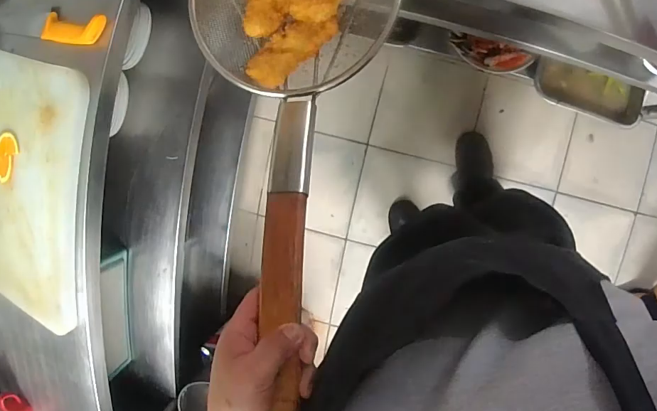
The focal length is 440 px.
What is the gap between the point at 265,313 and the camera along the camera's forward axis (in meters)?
0.363

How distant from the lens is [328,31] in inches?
17.38

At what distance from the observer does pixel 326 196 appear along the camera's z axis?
1386 mm

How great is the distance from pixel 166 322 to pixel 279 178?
29.36 inches

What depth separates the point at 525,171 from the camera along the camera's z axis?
1.217 m

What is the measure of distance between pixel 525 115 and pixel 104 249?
1.220 metres

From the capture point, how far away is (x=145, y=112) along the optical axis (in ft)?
2.988

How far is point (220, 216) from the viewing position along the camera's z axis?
4.003 ft

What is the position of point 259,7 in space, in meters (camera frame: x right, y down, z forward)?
(-0.086, -0.212, 0.447)

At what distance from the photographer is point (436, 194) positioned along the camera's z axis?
1.299 meters

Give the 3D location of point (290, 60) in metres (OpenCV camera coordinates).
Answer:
(-0.045, -0.150, 0.446)

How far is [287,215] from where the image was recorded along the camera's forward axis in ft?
1.295

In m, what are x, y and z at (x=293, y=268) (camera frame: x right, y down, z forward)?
(-0.031, 0.054, 0.382)

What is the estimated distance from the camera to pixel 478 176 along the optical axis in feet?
3.863

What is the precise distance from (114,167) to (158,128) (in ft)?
0.481
